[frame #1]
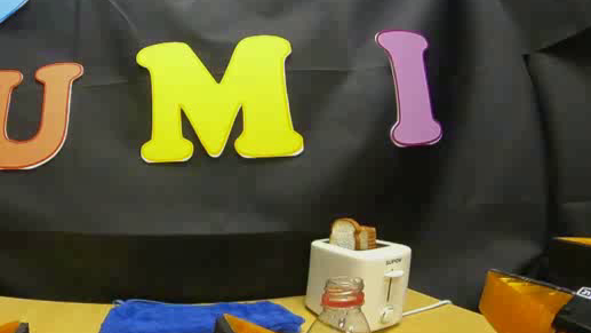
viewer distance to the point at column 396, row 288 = 22 in.
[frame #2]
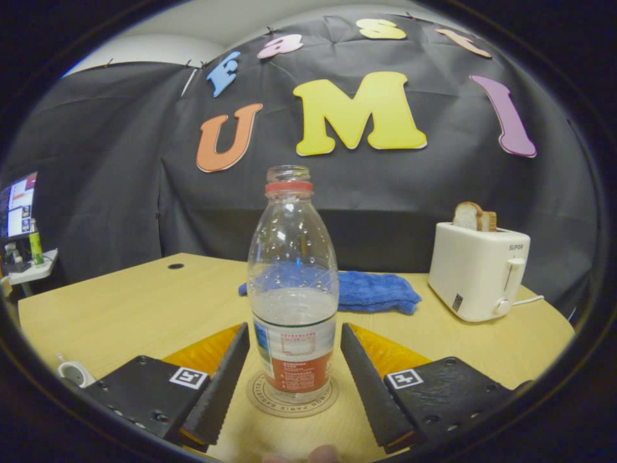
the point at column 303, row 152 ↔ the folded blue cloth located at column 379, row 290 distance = 17 in.
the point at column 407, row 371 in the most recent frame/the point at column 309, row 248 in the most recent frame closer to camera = The point at column 407, row 371 in the most recent frame.
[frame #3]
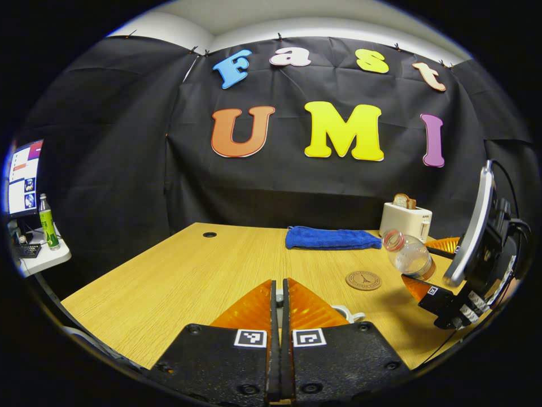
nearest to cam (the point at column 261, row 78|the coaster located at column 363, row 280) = The coaster located at column 363, row 280.
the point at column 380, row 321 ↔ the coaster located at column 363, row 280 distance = 6 in.
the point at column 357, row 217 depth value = 27 in.
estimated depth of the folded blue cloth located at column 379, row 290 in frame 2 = 14 in.
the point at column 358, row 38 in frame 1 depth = 33 in.
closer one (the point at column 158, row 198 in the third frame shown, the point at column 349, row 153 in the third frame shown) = The point at column 349, row 153 in the third frame shown.
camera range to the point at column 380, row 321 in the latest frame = 8 in.
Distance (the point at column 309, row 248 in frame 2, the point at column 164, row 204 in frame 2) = 39 in.
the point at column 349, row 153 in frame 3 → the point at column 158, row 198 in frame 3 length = 36 in.
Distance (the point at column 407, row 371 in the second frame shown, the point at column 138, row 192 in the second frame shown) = 44 in.
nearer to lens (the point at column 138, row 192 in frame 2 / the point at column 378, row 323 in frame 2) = The point at column 378, row 323 in frame 2.
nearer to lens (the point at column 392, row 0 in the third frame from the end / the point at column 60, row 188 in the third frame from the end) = The point at column 60, row 188 in the third frame from the end.
